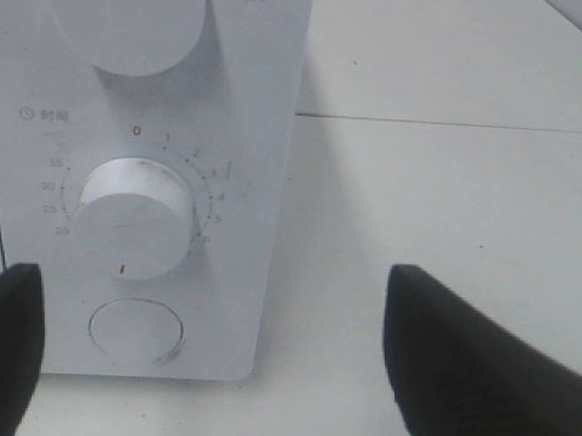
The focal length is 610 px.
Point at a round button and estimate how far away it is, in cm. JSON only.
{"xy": [135, 333], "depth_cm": 23.1}
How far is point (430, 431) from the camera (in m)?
0.10
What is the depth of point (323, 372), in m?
0.28
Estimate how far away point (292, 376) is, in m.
0.27
